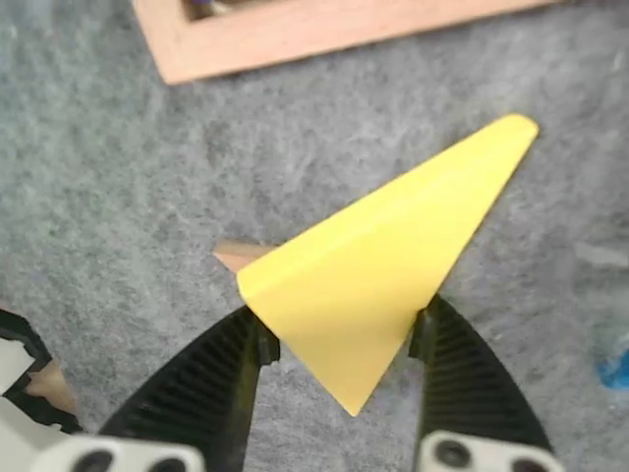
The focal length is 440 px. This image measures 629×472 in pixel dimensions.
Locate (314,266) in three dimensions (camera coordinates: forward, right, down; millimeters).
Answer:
(95, -2, 7)

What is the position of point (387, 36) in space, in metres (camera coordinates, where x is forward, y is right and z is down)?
(0.082, 0.012, -0.037)

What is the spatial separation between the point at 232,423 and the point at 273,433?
0.282ft

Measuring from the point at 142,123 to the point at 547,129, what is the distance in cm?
9.1

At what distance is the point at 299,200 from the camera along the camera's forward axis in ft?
0.361

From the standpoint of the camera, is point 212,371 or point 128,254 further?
point 128,254

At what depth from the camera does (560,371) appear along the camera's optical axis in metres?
0.126

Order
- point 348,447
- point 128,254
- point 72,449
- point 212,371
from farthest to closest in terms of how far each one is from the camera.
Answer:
point 348,447
point 128,254
point 212,371
point 72,449

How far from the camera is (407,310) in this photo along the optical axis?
11.4cm

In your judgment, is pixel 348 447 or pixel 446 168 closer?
pixel 446 168

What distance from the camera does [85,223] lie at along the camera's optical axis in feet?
0.410

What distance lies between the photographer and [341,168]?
10.4 centimetres

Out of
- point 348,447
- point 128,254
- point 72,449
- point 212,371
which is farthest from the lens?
point 348,447

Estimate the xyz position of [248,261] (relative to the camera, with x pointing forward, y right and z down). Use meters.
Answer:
(0.114, -0.020, 0.006)

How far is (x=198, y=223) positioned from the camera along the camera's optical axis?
0.389 ft

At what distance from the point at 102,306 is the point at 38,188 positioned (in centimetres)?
4.1

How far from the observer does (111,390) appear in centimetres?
16.2

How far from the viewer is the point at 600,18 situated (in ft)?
0.264

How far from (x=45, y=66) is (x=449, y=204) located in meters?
0.097

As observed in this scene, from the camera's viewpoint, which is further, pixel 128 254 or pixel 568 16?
pixel 128 254

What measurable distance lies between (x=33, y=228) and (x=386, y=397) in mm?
118

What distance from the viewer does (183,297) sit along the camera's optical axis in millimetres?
134
